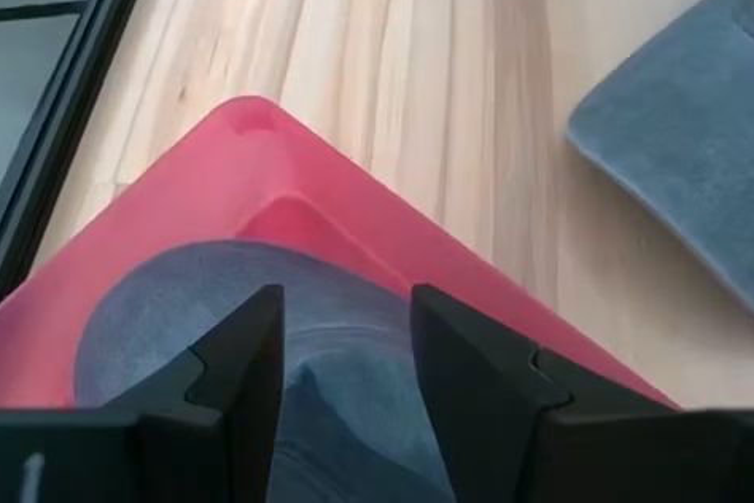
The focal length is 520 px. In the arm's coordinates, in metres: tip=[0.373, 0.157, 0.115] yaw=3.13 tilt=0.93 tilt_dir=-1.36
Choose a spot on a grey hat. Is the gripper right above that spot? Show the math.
Grey hat: at (689, 126)
Spot straight below the gripper: (371, 345)
Gap right in the image ≈ 0.118 m
Gap up in the image ≈ 0.088 m
Image right, in the arm's axes = (cos(yaw), sin(yaw)) = (cos(3.13), sin(3.13)) = (-1.000, 0.012)
Image up, in the arm's axes = (-sin(yaw), cos(yaw)) = (-0.012, -1.000)
Move = gap right × image right + gap up × image up = 0.118 × (-1.000, 0.012) + 0.088 × (-0.012, -1.000) = (-0.119, -0.087) m
Target = tip + move = (0.373, 0.157) + (-0.119, -0.087) = (0.254, 0.070) m
Length of the move = √((-0.119)² + (-0.087)²) = 0.147 m
Lined up (within 0.02 m)? 0.147 ≥ 0.02, so no
